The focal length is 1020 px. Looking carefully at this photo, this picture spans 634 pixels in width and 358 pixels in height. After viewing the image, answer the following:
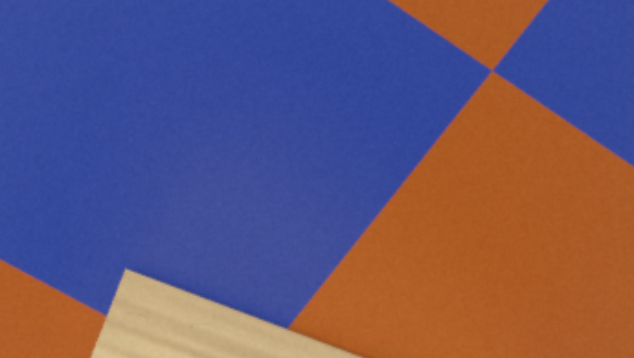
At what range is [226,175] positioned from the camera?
0.388 feet

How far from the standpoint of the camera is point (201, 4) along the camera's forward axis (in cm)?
11.0

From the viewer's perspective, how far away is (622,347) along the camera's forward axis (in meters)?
0.127

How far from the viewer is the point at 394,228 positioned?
120 millimetres

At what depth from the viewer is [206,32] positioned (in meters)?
0.111

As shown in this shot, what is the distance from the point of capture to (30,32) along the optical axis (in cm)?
11.2

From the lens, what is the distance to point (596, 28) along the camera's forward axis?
109mm

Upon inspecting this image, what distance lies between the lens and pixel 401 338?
127mm
